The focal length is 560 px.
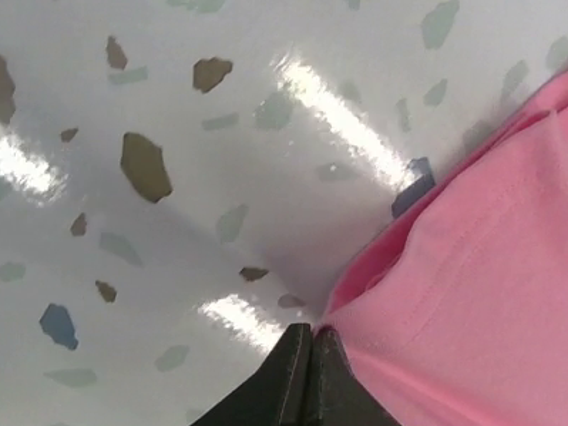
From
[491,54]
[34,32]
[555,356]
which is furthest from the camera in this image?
[555,356]

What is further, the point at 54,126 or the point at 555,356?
the point at 555,356

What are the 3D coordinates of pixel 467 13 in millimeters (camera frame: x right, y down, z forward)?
(58, -63, 172)

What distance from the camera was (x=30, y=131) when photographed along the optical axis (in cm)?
16.1

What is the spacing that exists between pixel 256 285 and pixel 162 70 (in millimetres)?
71

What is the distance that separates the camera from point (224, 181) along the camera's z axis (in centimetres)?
17.3

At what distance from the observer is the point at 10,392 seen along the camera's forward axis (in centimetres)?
17.7

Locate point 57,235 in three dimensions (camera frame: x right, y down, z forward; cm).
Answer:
(-6.5, 0.7, 16.9)

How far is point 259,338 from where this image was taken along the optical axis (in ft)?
0.614

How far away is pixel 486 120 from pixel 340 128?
0.165 ft

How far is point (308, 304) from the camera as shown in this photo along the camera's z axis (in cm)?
18.7

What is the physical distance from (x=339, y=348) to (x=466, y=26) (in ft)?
0.369

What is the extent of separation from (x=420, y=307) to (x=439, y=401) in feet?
0.125

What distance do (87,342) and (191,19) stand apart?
0.335ft

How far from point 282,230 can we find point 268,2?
0.222 feet

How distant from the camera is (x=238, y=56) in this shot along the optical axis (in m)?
0.165

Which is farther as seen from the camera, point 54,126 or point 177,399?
point 177,399

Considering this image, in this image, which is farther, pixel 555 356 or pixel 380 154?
pixel 555 356

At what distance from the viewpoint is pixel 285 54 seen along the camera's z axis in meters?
0.167

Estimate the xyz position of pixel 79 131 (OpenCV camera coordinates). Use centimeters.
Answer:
(-5.7, -2.2, 16.3)

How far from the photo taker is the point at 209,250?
177mm

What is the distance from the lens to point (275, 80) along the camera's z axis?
0.168 meters

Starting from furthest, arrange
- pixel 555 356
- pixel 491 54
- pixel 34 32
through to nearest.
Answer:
pixel 555 356
pixel 491 54
pixel 34 32
